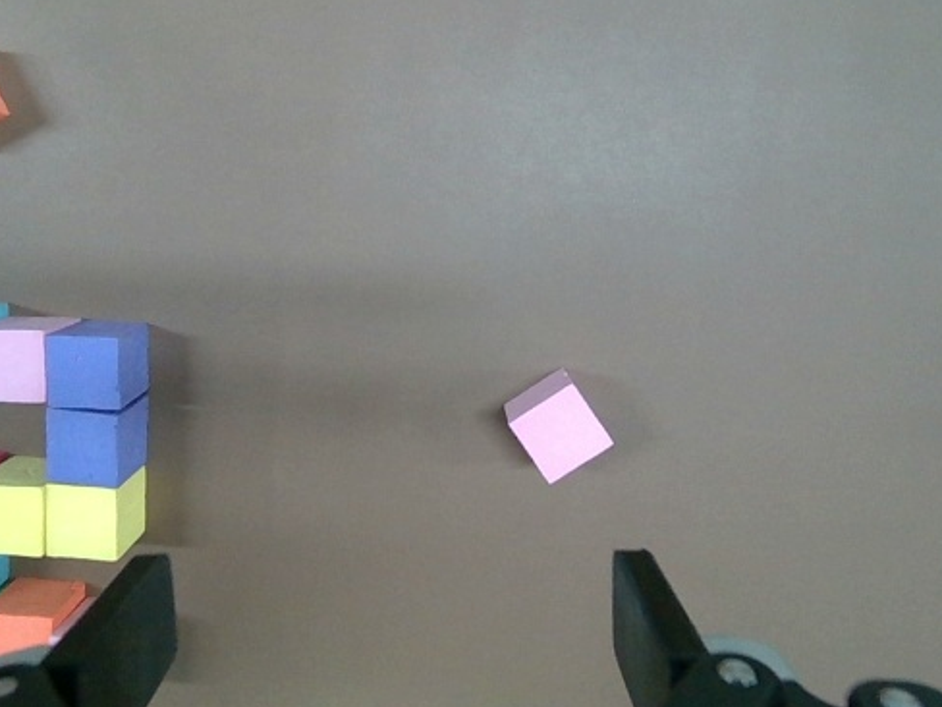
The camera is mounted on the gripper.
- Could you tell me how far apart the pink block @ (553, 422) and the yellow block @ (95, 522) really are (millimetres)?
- approximately 376 millimetres
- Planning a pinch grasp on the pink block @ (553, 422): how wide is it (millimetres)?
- approximately 60 millimetres
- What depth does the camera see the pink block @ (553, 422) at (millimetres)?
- approximately 578 millimetres
